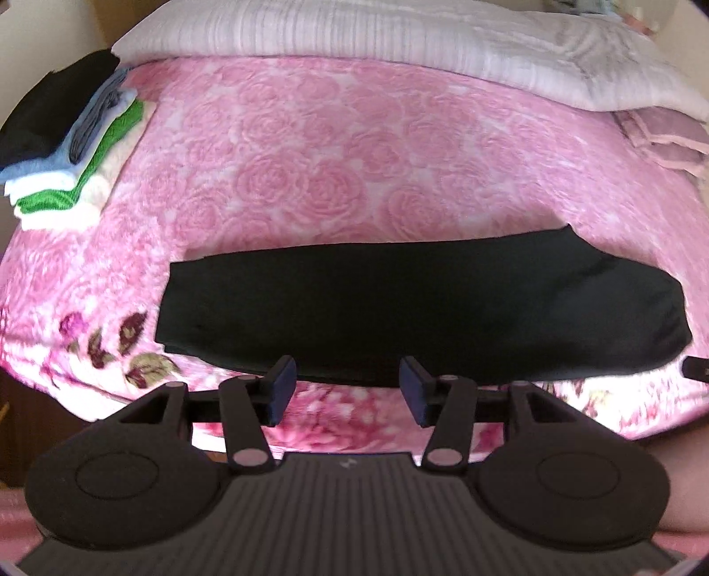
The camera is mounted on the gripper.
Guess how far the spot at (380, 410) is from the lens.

Maybe 14.4 inches.

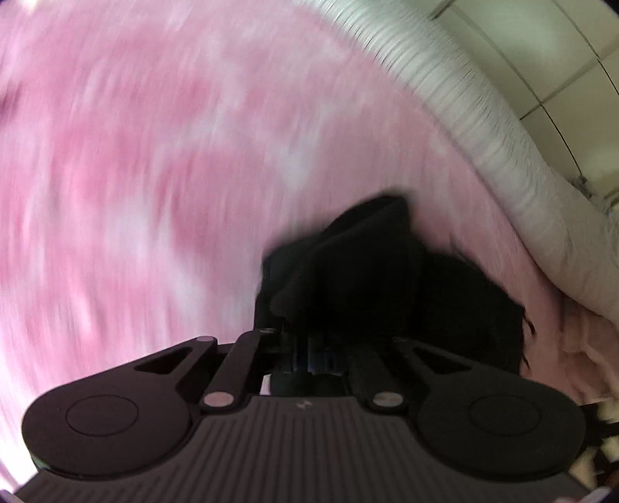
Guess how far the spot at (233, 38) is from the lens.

Maybe 11.8 inches.

